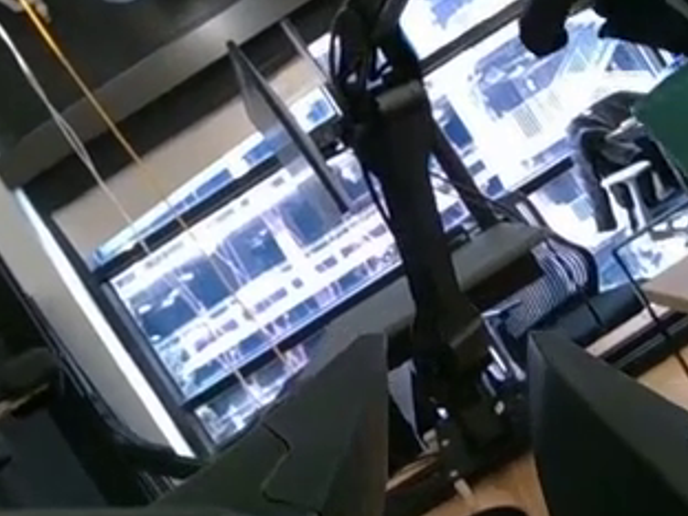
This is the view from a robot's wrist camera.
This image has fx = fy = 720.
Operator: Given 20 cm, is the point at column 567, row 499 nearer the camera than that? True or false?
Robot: true
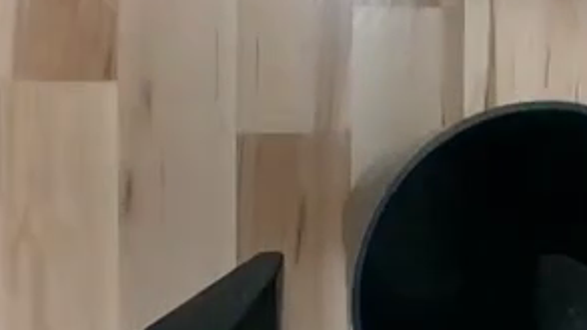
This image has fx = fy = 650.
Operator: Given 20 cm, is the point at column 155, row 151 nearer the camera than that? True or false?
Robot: false
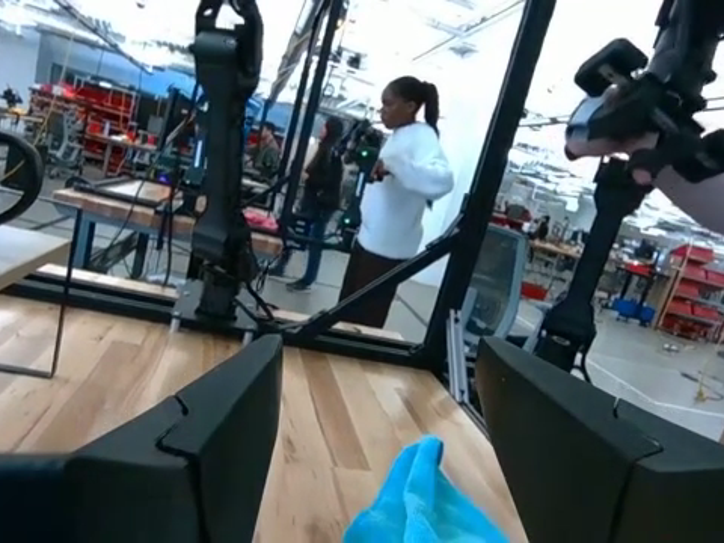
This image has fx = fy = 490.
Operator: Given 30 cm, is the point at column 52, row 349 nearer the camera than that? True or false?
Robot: false
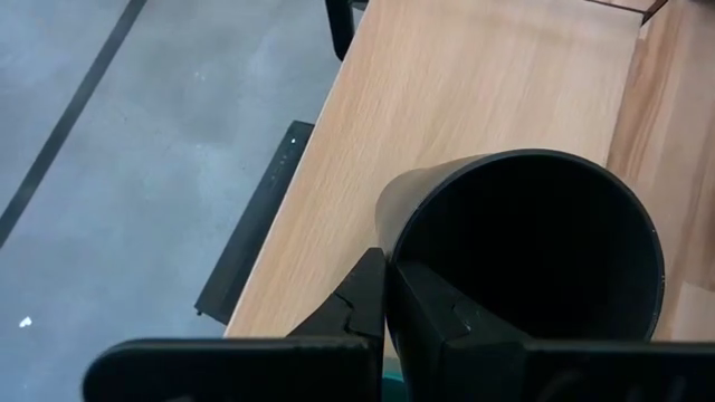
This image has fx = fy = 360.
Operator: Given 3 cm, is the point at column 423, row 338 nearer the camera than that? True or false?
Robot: false
